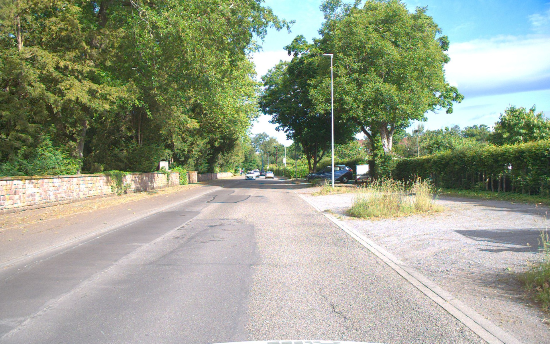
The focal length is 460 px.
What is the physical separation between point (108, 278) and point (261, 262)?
241 centimetres

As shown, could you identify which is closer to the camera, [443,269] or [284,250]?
[443,269]

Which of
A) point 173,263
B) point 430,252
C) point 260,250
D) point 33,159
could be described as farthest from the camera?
point 33,159

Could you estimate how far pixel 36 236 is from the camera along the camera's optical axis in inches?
407

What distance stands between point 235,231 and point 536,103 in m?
17.6

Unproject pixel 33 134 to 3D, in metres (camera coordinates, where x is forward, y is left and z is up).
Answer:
(19.17, 10.21, 1.38)

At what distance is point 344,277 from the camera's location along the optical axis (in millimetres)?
6610

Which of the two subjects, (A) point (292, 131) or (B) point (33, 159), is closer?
(B) point (33, 159)

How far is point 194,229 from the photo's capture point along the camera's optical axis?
1183cm

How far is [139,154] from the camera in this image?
3387cm

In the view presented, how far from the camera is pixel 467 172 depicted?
23768 millimetres

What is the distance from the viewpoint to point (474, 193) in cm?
2059

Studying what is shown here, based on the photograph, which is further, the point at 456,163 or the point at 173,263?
the point at 456,163

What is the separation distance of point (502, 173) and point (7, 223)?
61.8 ft

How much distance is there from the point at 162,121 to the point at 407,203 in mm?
22996

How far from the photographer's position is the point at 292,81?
4756 cm

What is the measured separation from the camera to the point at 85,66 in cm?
2031

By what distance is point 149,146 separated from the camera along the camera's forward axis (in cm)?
3480

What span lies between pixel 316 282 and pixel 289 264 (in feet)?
4.15

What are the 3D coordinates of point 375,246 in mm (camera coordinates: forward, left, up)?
(9368, -1939, -1488)

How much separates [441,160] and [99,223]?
65.0 feet

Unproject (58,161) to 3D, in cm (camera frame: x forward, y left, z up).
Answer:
(1903, 908, 30)

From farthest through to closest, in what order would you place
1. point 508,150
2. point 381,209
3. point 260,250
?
point 508,150, point 381,209, point 260,250
